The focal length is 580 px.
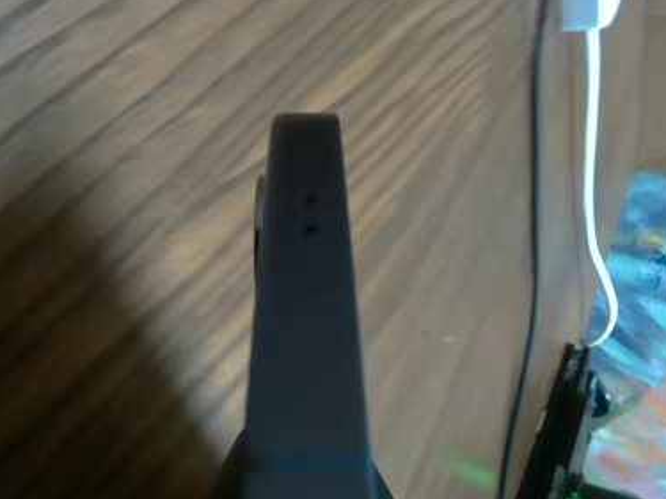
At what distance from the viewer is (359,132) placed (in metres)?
0.176

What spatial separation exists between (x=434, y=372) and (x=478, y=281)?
0.060 m

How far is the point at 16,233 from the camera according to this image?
91 millimetres

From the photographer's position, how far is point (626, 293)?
95.2 cm

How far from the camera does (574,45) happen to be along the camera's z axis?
396mm

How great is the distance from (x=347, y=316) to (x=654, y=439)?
4.103 ft

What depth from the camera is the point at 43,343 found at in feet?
0.318

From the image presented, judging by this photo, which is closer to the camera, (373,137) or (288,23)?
(288,23)

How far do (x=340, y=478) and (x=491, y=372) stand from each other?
0.280 m

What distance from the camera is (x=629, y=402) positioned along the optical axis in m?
1.089

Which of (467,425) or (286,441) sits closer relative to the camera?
(286,441)

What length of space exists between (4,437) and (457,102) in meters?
0.202

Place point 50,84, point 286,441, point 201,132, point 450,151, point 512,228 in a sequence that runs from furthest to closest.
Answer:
point 512,228, point 450,151, point 201,132, point 50,84, point 286,441

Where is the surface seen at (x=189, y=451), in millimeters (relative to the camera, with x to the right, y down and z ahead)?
(-33, 46, 130)

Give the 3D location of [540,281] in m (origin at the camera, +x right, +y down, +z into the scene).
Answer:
(0.142, 0.022, 0.401)

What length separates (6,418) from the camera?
93 mm

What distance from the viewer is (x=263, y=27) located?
0.440ft

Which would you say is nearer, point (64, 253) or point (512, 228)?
point (64, 253)

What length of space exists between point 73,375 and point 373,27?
0.130 meters

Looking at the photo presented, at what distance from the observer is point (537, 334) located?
1.351ft

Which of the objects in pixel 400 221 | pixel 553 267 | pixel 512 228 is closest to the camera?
pixel 400 221

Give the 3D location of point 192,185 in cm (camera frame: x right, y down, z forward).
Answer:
(-3.0, -1.4, 12.2)

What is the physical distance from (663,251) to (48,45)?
95.2 cm
